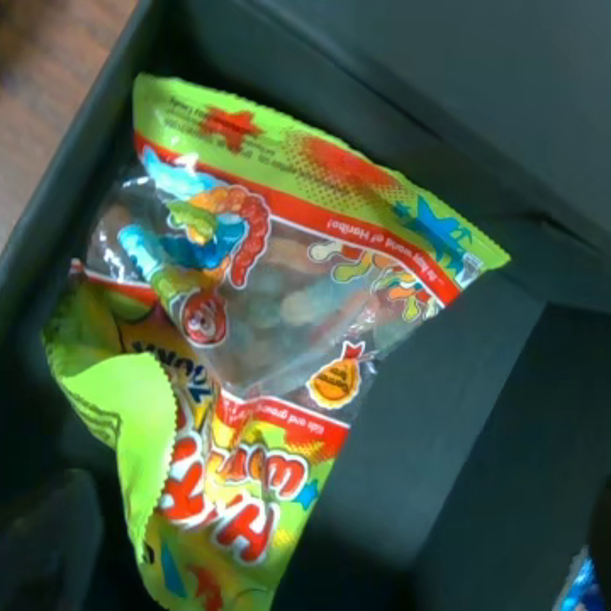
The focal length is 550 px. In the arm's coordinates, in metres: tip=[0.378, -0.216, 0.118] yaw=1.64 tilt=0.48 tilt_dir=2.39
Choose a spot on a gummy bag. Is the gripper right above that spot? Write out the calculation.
Gummy bag: at (275, 257)
Going straight down, the gripper lands at: (236, 373)
Gap right in the picture ≈ 0.013 m
Gap up in the picture ≈ 0.038 m
Picture right, in the arm's axes = (cos(yaw), sin(yaw)) = (cos(1.64), sin(1.64)) = (-0.069, 0.998)
Picture up, in the arm's axes = (-sin(yaw), cos(yaw)) = (-0.998, -0.069)
Move = gap right × picture right + gap up × picture up = 0.013 × (-0.069, 0.998) + 0.038 × (-0.998, -0.069) = (-0.039, 0.010) m
Target = tip + move = (0.378, -0.216) + (-0.039, 0.010) = (0.339, -0.206) m
Length of the move = √((-0.039)² + 0.010²) = 0.040 m
Lined up (within 0.02 m)? 0.040 ≥ 0.02, so no
